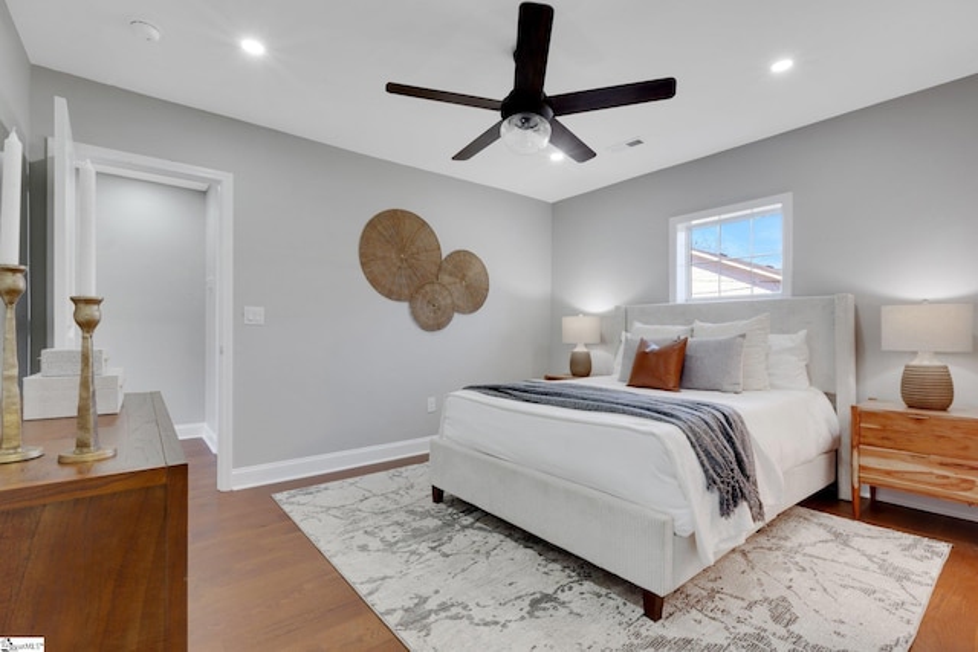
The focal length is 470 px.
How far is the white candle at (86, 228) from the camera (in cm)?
99.4
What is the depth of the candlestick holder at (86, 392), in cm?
83.3
